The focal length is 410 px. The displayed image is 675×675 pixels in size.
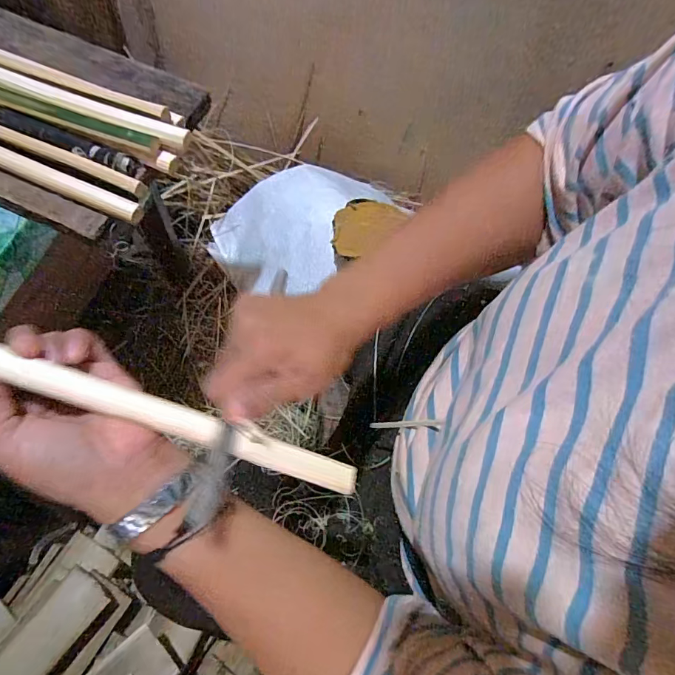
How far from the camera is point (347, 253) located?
1.801 ft

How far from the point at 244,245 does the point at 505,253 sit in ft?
1.623

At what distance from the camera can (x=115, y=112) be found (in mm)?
401

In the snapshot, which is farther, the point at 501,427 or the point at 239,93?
the point at 239,93

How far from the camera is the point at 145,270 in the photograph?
0.738 meters

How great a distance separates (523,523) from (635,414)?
66 mm

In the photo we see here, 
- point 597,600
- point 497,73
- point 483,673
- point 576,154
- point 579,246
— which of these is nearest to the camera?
point 597,600

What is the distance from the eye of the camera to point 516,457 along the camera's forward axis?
219 millimetres

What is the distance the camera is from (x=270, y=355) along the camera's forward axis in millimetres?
260

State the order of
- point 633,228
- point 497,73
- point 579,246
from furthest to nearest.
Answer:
1. point 497,73
2. point 579,246
3. point 633,228

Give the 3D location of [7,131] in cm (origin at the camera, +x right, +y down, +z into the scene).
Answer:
(-31.9, -19.4, 39.0)

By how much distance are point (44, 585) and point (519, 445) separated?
0.554 metres

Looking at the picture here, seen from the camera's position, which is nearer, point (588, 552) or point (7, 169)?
point (588, 552)

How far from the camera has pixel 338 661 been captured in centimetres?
23.1

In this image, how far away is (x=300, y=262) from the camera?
65.9 centimetres

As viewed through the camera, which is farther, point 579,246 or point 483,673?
point 579,246

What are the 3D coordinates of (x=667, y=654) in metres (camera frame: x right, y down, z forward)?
(0.104, 0.102, 0.133)

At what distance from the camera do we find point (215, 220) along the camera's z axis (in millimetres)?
796

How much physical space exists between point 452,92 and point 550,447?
72.2 cm

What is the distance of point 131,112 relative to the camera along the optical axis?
400mm

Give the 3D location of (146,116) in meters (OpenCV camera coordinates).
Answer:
(-0.183, -0.203, 0.401)

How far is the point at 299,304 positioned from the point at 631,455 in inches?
7.81

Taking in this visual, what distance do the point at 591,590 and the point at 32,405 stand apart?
0.297 m
